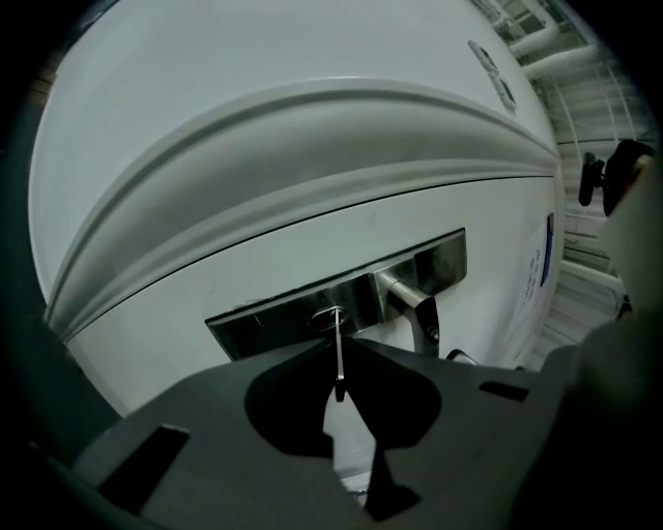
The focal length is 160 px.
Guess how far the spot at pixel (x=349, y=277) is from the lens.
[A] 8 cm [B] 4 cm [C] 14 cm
C
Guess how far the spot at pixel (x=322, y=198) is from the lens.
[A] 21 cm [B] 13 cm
B
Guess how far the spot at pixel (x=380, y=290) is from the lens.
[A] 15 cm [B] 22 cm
A
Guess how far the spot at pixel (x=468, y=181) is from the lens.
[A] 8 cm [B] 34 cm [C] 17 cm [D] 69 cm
C
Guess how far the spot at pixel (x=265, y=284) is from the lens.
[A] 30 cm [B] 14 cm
B
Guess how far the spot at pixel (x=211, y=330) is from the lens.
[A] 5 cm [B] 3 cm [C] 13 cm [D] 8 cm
C
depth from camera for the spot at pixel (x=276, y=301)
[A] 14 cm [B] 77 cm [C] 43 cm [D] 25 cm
A
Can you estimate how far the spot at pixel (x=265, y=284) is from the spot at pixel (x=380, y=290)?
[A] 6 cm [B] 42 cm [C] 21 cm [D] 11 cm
D
